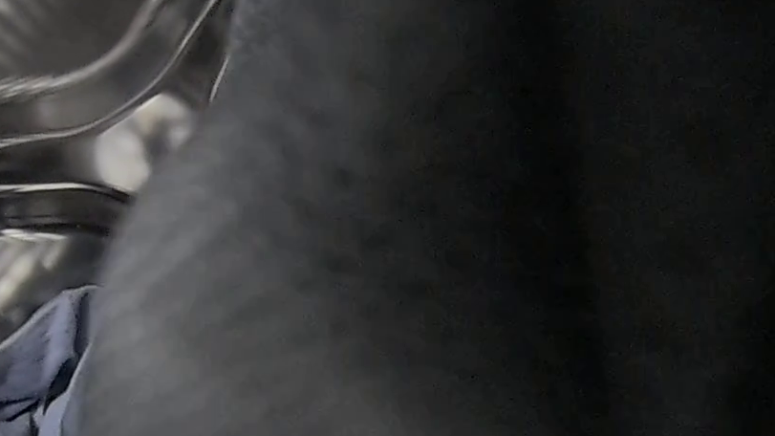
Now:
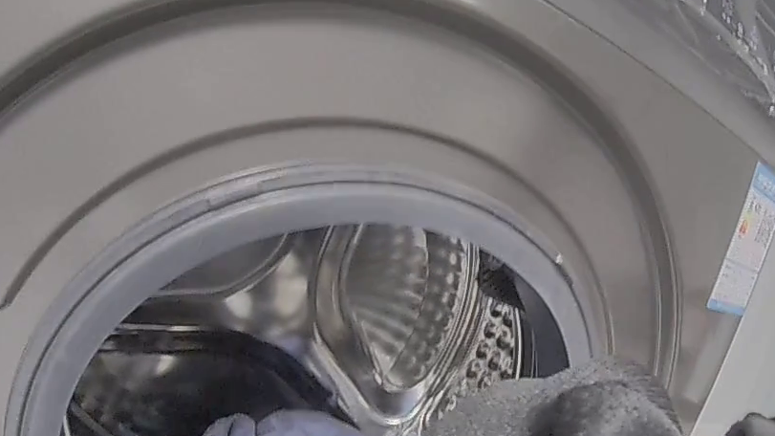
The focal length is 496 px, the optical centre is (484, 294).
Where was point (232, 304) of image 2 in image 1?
[111, 154]
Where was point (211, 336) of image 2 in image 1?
[77, 199]
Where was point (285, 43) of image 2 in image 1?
out of view
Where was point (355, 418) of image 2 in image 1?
hidden
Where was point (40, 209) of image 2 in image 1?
out of view
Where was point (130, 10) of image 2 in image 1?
out of view
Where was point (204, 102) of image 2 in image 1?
out of view
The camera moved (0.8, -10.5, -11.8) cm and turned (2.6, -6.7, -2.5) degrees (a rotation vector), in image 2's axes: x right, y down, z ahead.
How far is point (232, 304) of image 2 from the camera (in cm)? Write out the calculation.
In image 1: (111, 154)
Lens distortion: too large to triangulate
Depth by eye ≈ 44.8 cm
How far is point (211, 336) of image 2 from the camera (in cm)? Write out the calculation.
In image 1: (77, 199)
Lens distortion: too large to triangulate
Depth by eye ≈ 45.4 cm
